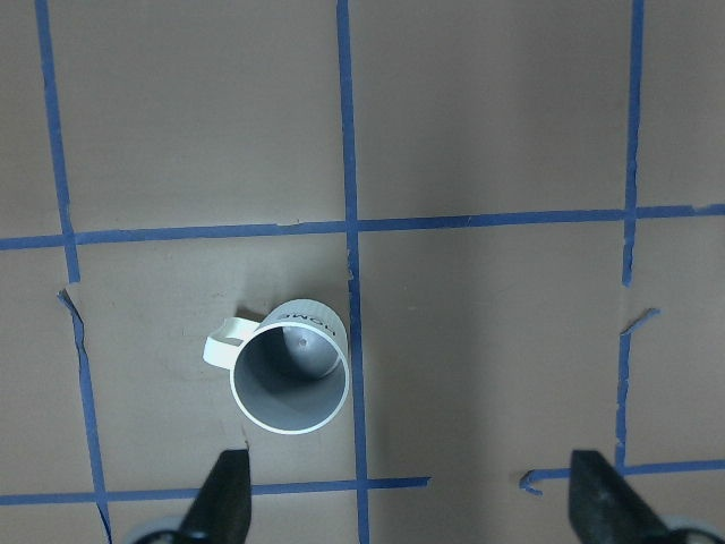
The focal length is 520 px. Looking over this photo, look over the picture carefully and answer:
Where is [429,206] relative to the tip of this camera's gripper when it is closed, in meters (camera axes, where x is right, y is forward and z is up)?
(0.036, 0.238, 0.107)

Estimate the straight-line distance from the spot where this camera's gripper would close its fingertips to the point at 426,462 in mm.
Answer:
311

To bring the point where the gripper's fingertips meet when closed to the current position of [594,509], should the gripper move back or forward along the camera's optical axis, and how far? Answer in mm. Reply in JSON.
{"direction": "back", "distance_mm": 31}

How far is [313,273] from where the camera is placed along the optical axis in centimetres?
40.8

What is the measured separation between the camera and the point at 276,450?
0.443 metres

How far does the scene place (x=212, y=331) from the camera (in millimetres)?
417

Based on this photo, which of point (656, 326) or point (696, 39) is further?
point (656, 326)

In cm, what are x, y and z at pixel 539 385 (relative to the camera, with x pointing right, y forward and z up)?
(14.3, 43.6, -9.5)

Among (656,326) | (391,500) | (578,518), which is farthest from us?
(391,500)

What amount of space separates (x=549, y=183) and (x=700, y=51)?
14.0 centimetres

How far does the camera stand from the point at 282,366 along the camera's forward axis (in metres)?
0.421

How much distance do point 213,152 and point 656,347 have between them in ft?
1.260

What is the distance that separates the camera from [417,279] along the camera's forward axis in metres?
0.411

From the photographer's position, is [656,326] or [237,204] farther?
[656,326]

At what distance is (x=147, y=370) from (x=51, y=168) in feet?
0.556

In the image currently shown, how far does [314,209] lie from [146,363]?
0.185 m

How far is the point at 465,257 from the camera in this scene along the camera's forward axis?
0.408 m

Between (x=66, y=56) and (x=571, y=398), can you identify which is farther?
(x=571, y=398)

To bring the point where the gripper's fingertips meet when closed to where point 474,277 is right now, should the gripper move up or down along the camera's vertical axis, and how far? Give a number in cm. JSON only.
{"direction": "up", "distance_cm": 5.4}

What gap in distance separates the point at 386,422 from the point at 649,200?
0.273 metres

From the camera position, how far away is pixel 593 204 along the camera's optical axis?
1.315ft

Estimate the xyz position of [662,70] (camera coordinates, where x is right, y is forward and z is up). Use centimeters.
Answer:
(21.4, 38.0, 14.6)

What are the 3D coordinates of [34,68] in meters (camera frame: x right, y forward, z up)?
(-0.235, 0.368, 0.143)

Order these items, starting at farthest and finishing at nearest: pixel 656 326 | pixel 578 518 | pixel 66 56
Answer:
pixel 656 326
pixel 66 56
pixel 578 518

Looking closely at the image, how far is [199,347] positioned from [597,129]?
348 mm

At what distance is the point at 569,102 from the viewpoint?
0.383 m

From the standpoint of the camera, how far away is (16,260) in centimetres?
39.9
